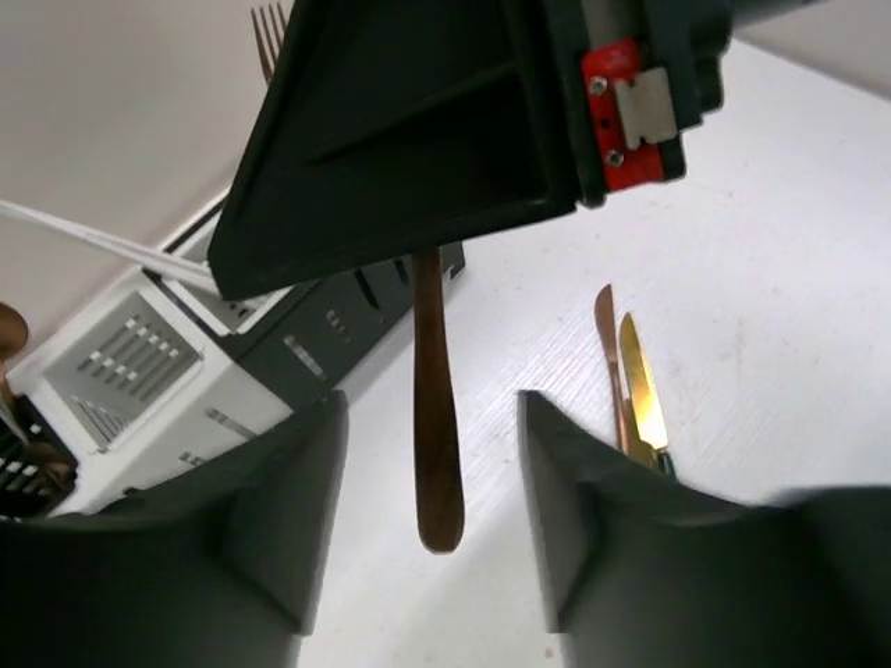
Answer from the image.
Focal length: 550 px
The copper-handled utensil has a depth from the camera of 0.130 m.
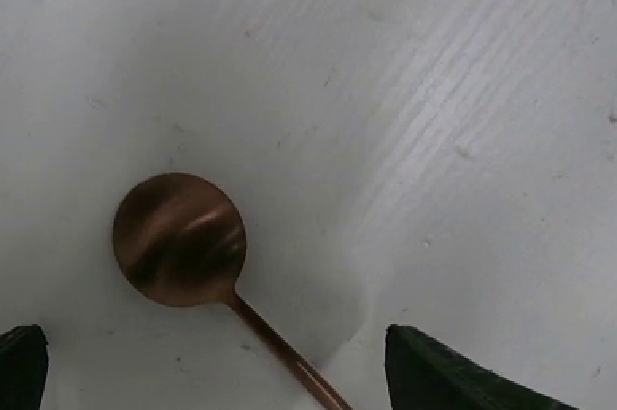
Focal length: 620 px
The copper spoon at (180, 239) has a depth from the camera of 0.140 m.
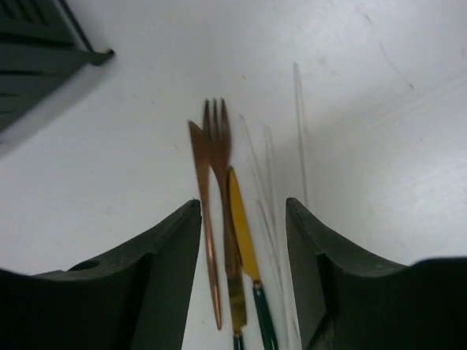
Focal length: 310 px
The slim copper metal fork at (219, 131) has a depth from the camera of 0.264 m.
